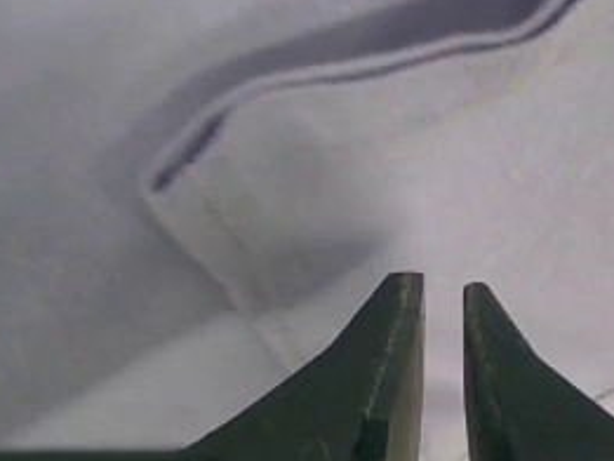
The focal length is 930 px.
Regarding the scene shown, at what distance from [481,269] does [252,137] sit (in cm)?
6.2

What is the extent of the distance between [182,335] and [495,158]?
0.218ft

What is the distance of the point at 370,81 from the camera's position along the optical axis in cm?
15.2

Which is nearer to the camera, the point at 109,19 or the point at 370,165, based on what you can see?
the point at 109,19

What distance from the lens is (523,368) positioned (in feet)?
0.333

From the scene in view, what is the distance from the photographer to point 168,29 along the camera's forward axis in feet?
0.445

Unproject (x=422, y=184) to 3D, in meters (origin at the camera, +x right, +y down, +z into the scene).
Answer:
(0.021, -0.008, 0.169)

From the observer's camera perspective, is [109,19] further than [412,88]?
No

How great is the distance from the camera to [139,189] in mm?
144

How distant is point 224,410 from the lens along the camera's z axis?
0.170 m

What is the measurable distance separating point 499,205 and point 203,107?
0.221ft

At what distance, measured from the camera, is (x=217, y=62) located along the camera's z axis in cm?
14.1

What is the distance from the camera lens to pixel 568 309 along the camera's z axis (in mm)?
204

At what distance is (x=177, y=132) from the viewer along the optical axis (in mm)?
143

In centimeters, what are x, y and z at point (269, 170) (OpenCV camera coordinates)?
(-0.6, -1.0, 15.3)

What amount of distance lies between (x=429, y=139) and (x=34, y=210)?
68mm

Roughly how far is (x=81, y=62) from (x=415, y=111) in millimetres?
57

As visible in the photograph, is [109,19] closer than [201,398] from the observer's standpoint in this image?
Yes

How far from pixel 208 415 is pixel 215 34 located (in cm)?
6.8

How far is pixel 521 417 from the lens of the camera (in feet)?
0.286

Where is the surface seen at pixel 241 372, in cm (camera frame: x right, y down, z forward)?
(-1.1, 2.5, 16.8)
